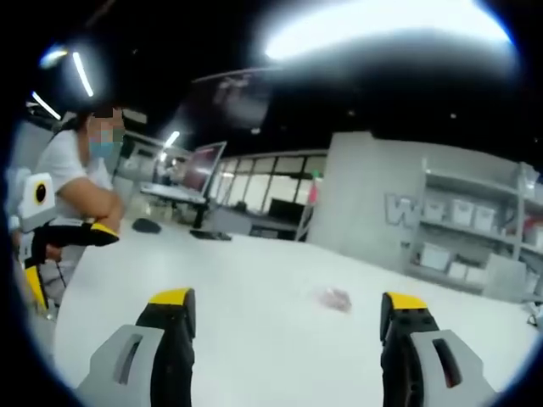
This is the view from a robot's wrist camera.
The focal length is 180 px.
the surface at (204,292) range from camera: 26.4 centimeters
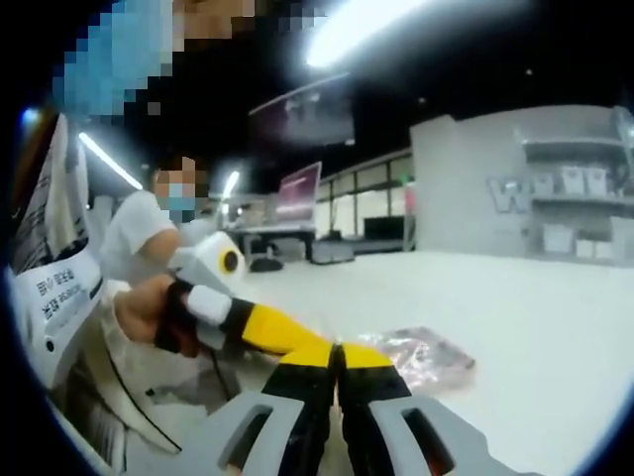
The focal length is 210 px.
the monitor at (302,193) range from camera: 82.1 centimeters
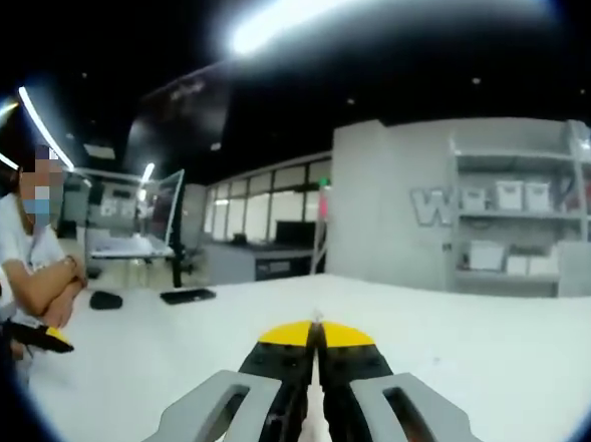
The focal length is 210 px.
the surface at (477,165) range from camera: 154.6 centimeters
